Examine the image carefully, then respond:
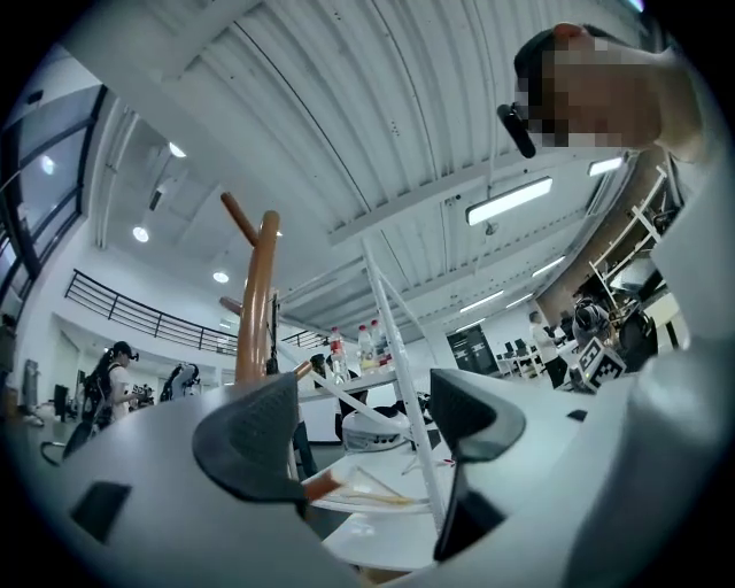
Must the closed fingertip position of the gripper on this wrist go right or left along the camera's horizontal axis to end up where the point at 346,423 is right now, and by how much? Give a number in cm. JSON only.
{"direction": "left", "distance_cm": 14.5}

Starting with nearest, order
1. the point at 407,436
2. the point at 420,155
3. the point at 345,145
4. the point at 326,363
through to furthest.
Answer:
the point at 407,436 → the point at 326,363 → the point at 345,145 → the point at 420,155

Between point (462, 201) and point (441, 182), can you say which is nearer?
point (441, 182)

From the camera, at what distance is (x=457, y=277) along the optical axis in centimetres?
312.3

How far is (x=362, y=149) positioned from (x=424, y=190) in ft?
2.286

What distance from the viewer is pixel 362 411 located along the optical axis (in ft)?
1.555

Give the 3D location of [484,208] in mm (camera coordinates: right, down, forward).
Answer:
(1164, -825, 1443)

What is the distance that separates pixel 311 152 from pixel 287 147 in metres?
0.184

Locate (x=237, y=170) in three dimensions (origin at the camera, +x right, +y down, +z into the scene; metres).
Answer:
(-0.816, -0.757, 0.803)

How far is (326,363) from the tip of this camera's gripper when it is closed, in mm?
891

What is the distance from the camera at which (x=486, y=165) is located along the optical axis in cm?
130.7

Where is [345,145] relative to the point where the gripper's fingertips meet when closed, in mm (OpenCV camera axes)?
(-177, -1170, 981)

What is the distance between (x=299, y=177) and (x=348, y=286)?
3.648 ft

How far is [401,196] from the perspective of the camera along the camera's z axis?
156.8 cm

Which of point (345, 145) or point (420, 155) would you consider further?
point (420, 155)

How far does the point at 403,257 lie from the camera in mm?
2503

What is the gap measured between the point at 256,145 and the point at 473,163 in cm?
195.0

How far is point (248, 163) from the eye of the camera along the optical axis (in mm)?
818

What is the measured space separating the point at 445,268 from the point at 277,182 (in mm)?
2905

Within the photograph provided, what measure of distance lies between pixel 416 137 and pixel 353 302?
55.81 inches

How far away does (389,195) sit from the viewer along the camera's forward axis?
5.169ft

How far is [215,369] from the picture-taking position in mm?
4076

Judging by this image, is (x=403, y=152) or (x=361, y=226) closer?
(x=403, y=152)

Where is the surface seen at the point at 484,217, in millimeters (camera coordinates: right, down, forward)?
(1231, -776, 1549)

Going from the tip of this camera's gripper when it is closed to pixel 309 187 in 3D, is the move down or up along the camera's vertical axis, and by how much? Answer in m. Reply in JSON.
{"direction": "up", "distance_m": 0.942}

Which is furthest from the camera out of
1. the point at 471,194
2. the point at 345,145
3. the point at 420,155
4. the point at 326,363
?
the point at 471,194

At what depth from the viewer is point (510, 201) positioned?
1398mm
